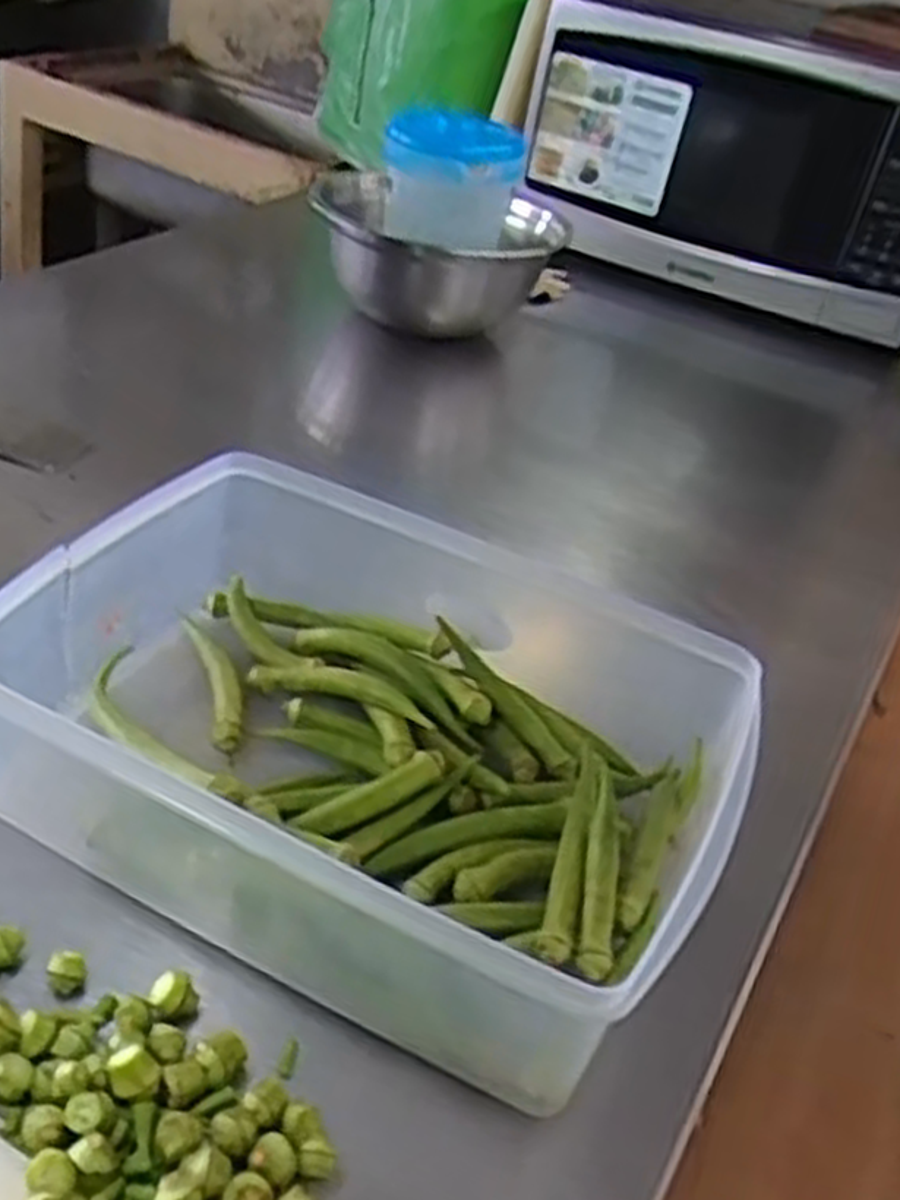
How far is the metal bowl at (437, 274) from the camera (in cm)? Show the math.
Endpoints: (307, 194), (568, 240)
Real span ≈ 28.4 cm
Span in the image = sqrt((568 - 307)^2 + (240 - 194)^2) = 265 px
Focal length ≈ 1150 px
Distance = focal length * real span / span in the image = 1150 * 28.4 / 265 = 123.2 cm
